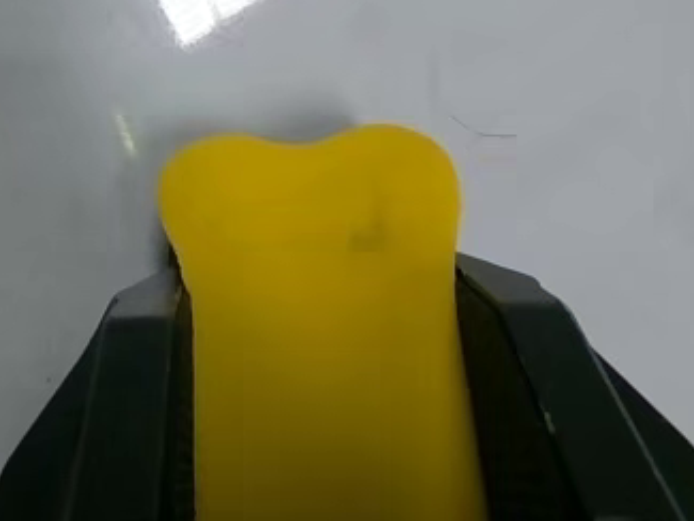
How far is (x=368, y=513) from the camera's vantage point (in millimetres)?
81

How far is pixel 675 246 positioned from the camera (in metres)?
0.11

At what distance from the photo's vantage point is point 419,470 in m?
0.08

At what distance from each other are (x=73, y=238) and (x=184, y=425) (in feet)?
0.11

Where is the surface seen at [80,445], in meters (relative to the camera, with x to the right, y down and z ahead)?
(-0.021, 0.014, 0.064)

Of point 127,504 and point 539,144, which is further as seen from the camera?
point 539,144

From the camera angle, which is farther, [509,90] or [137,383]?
[509,90]

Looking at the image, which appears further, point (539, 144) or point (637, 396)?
point (539, 144)

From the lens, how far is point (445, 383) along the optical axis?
0.09 metres

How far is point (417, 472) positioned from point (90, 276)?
0.04m

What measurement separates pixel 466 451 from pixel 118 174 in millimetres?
51

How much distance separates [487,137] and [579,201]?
1.4 centimetres

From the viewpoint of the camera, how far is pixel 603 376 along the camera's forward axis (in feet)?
0.24

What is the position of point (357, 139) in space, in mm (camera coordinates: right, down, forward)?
(1, -14, 96)

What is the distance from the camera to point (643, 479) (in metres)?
0.07

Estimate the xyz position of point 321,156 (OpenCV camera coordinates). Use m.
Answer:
(-0.003, -0.012, 0.094)

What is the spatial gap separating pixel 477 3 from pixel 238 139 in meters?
0.04

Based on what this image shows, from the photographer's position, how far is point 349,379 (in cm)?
8.5

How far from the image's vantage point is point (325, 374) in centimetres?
8.5

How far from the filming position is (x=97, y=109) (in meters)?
0.10

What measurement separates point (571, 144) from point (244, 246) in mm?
48
